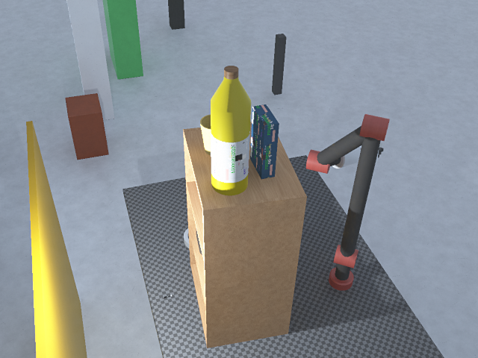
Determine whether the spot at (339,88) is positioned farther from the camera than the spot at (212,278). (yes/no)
yes
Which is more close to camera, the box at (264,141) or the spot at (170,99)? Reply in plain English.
Depth-wise, of the box at (264,141) and the spot at (170,99), the nearer is the box at (264,141).
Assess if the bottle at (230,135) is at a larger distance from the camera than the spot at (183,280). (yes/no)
no
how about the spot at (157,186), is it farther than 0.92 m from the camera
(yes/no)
yes
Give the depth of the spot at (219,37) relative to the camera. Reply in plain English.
The z-distance from the camera to the spot at (219,37) is 4.6 m.
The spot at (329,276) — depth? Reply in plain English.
The z-distance from the camera to the spot at (329,276) is 1.8 m.
